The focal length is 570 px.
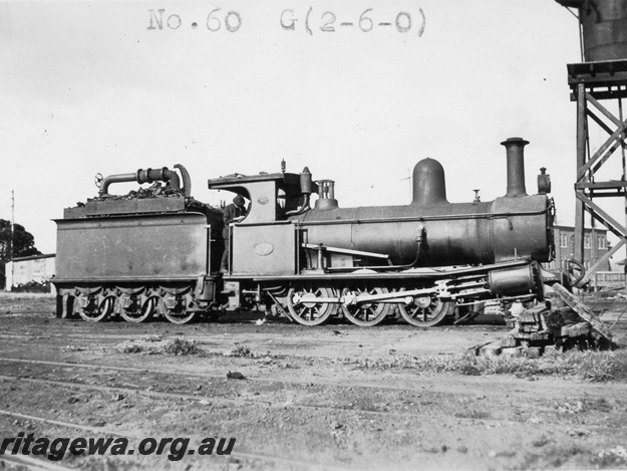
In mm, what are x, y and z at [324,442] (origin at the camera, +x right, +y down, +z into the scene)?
(86, 1620, 4494)

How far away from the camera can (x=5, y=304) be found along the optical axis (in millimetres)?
22368

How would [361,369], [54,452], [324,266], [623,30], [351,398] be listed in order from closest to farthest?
[54,452] → [351,398] → [361,369] → [623,30] → [324,266]

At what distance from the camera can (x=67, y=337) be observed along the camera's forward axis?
1085 centimetres

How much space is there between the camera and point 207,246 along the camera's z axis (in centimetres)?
1371

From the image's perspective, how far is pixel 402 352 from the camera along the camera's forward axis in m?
8.22

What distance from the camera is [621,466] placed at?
4.04 meters

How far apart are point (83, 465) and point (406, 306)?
8.57 metres

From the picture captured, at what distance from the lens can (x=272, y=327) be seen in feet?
40.6

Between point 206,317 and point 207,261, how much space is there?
1884 millimetres

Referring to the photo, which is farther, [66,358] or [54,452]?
[66,358]

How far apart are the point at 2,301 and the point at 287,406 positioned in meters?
23.5

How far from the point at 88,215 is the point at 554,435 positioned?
43.4 feet

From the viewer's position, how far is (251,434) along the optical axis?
186 inches

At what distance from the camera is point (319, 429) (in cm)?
478

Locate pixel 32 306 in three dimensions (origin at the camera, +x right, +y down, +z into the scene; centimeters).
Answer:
(-1061, 269, 2148)

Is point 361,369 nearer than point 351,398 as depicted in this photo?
No

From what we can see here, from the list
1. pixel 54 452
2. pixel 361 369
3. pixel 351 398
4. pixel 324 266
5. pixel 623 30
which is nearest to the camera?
pixel 54 452

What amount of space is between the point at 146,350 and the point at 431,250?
609 centimetres

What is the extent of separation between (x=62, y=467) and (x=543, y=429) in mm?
3715

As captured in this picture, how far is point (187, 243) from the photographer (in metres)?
13.9

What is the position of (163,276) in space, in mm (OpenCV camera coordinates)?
(-3662, 1001, 13892)
